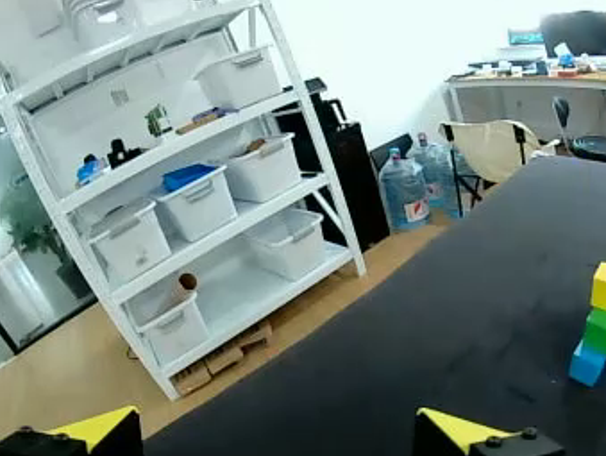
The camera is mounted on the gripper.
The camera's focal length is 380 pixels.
Query: How far into the scene is point (551, 72), counting from the camera? Answer in m. Round it.
Result: roughly 1.8m
Query: Okay, point (317, 415) versus point (68, 20): which one's closer to the camera?
Result: point (317, 415)
Query: In this picture, how far from the camera is point (233, 190)? Answer in m. Round it.
Result: roughly 1.7m
Query: distance camera point (147, 376)
Answer in m. Round it.
Result: roughly 1.6m
Query: Please give distance of point (317, 415) from point (68, 20). Answer in m. Round it.
Result: roughly 1.7m
Query: Where along the depth axis is point (245, 335), counting from the camera? Answer in m. Round it.
Result: roughly 1.6m
